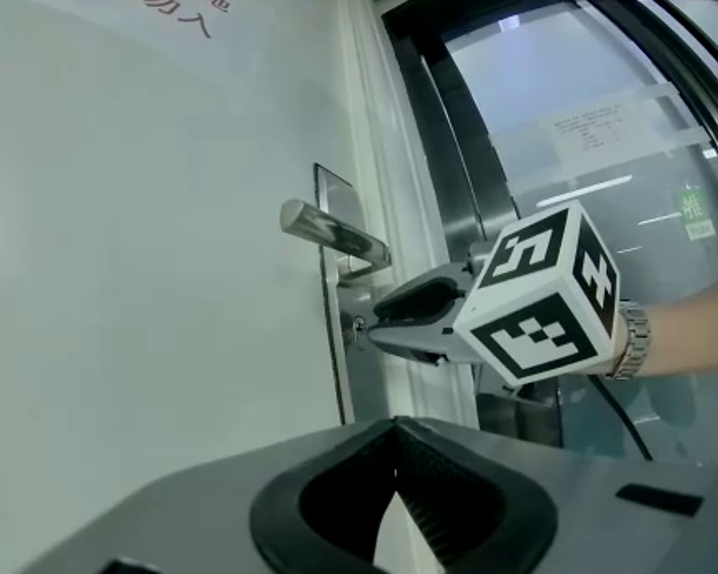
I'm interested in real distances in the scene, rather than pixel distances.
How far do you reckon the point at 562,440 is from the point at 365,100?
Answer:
0.890m or so.
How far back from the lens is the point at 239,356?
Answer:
The point at 239,356 sits about 0.169m away.
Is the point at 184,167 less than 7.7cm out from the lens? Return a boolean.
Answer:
False
